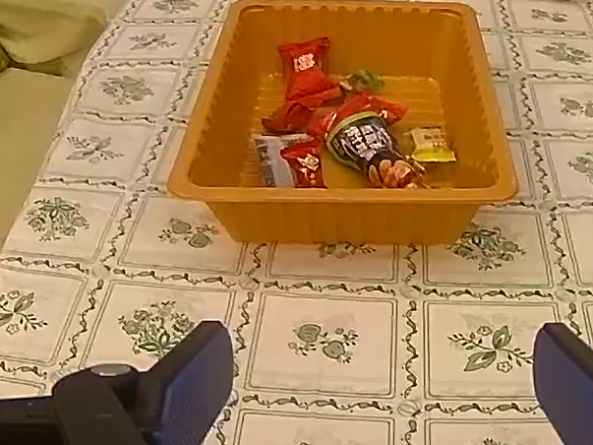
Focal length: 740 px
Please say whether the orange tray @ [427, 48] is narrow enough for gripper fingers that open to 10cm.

nope

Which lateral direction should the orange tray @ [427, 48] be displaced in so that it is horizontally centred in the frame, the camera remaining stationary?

left

